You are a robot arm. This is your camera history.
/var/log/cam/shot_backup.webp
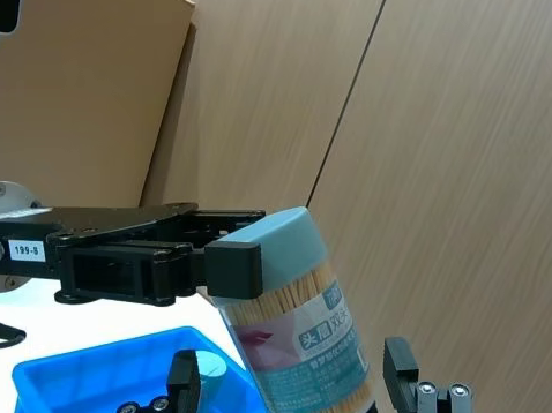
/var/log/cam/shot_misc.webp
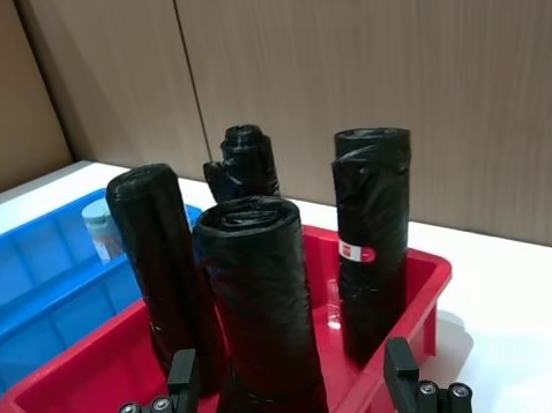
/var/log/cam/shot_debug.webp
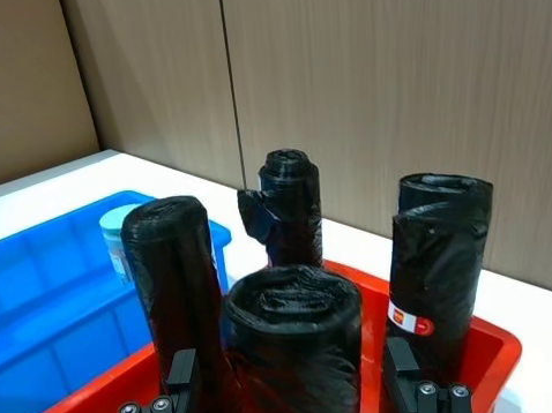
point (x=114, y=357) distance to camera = 33.4 cm
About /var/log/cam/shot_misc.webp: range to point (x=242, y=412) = 23.5 cm
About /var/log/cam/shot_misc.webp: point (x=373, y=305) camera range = 29.4 cm
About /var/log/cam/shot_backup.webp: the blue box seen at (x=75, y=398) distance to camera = 50.1 cm
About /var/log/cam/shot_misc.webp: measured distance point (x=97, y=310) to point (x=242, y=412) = 18.1 cm
